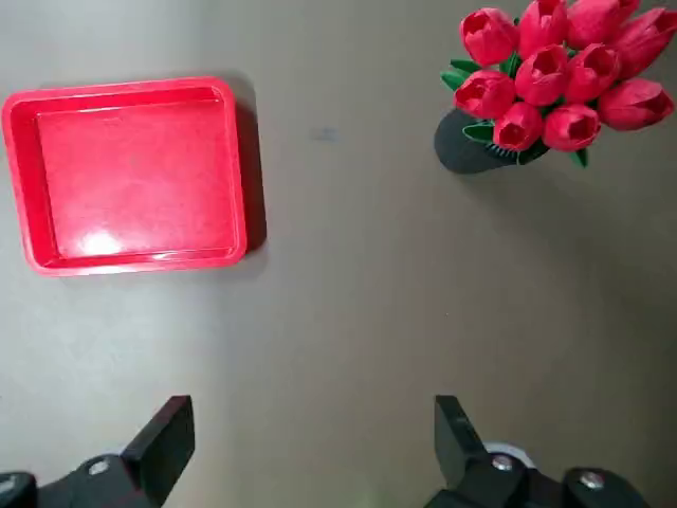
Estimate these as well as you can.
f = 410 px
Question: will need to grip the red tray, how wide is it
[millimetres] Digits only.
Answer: 329

